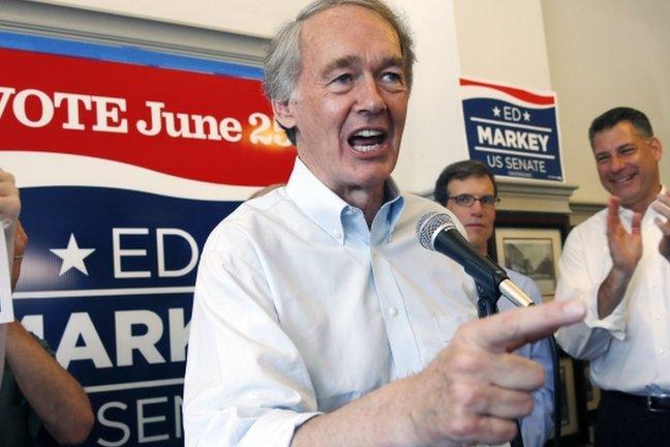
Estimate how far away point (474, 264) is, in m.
1.142
